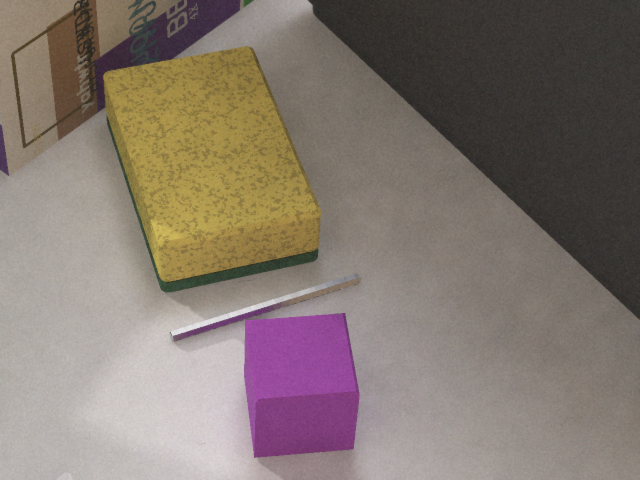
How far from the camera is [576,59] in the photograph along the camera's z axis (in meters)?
0.574

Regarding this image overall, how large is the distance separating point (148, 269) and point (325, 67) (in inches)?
5.57

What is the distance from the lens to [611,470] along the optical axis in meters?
0.617

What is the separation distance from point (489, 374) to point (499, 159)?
0.317ft

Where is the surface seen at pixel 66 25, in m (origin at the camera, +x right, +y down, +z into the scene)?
(-0.103, -0.087, 0.672)

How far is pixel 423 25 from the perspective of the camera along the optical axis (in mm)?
670

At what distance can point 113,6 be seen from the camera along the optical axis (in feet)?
2.265

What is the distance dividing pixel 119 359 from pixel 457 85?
17.8 centimetres

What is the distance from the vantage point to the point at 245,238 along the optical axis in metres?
0.650

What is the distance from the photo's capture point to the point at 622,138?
0.581 m

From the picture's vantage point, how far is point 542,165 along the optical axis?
653 millimetres

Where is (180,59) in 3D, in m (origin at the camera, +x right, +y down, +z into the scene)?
(-0.060, -0.077, 0.705)

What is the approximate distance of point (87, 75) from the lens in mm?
702

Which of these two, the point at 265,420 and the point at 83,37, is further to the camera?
the point at 83,37

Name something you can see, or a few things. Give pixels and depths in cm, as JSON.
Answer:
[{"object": "sponge", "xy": [211, 169], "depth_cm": 66.5}]

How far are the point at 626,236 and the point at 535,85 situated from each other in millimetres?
68

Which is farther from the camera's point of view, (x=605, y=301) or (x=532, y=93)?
(x=605, y=301)
